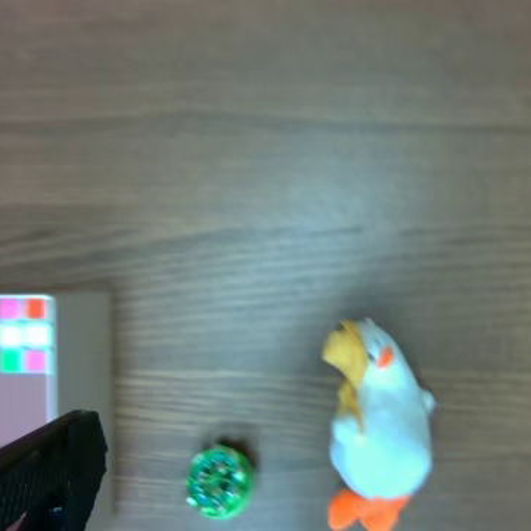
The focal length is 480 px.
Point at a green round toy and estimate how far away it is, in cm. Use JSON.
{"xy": [220, 480], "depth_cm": 36.3}
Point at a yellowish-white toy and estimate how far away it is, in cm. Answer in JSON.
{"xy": [381, 441], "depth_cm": 32.8}
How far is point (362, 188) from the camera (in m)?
0.401
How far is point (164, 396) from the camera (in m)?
0.398
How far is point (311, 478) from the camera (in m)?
0.395
